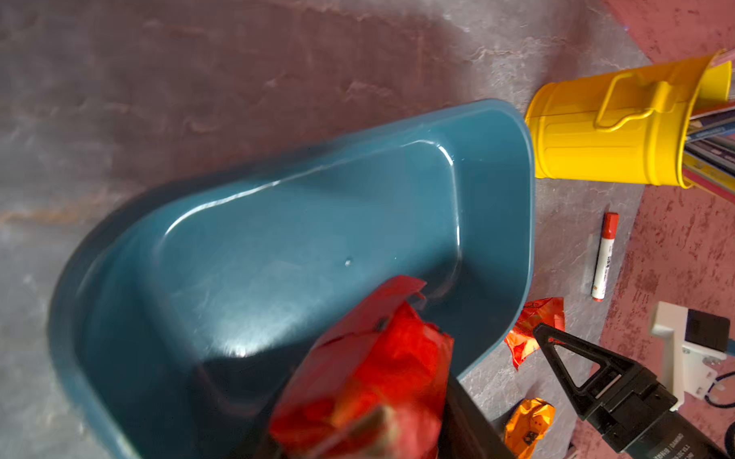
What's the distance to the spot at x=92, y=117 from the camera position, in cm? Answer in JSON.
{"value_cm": 11.9}
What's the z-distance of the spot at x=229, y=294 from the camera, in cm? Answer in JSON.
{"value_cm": 15.9}
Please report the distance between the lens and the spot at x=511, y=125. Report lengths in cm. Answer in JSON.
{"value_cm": 16.6}
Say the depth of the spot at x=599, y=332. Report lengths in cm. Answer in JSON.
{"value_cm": 53.2}
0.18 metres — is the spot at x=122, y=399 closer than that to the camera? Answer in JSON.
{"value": true}
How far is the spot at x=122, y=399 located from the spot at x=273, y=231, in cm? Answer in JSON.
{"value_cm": 9.3}
